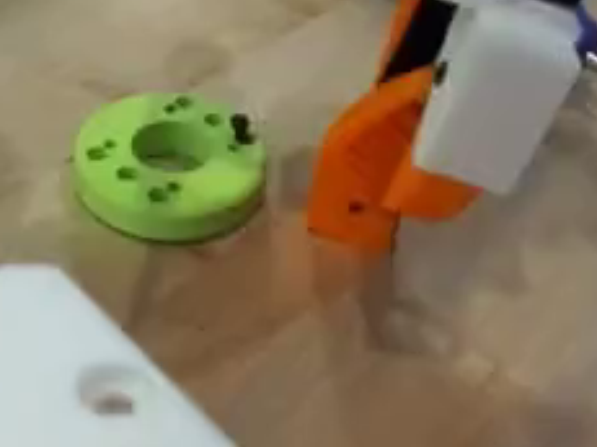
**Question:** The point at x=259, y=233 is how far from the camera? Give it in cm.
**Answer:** ~42.0 centimeters

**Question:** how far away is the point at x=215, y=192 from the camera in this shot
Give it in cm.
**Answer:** ~40.4 centimeters

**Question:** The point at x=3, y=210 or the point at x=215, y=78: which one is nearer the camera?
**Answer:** The point at x=3, y=210

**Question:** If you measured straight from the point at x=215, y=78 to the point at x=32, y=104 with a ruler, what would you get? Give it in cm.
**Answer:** ~9.9 centimeters

